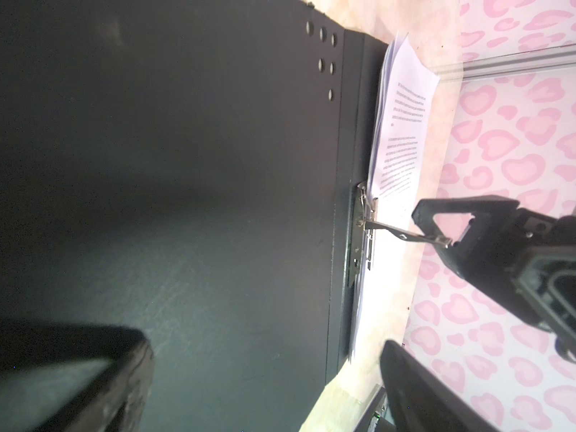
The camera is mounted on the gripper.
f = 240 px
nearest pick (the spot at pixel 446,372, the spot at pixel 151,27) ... the spot at pixel 151,27
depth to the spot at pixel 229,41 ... 0.10 metres
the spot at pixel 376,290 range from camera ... 0.37 metres
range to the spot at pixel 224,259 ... 0.12 metres
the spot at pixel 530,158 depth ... 0.63 metres
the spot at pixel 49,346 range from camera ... 0.07 metres
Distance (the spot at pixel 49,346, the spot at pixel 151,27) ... 0.10 metres
